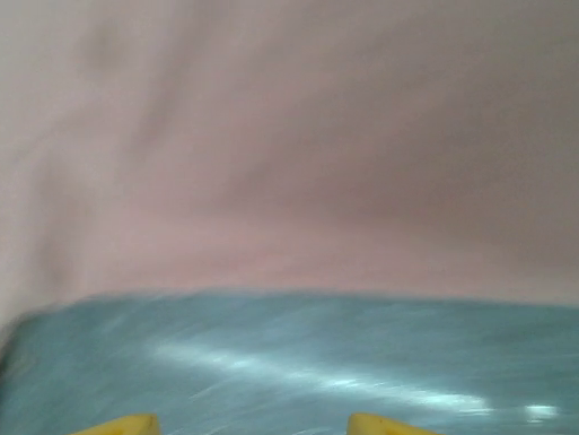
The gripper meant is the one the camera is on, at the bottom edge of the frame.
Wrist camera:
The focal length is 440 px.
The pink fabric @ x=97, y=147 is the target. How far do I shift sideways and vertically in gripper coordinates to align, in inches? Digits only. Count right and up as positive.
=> -2.5, 1.5
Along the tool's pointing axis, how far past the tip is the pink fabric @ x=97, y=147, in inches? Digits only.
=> 4.5
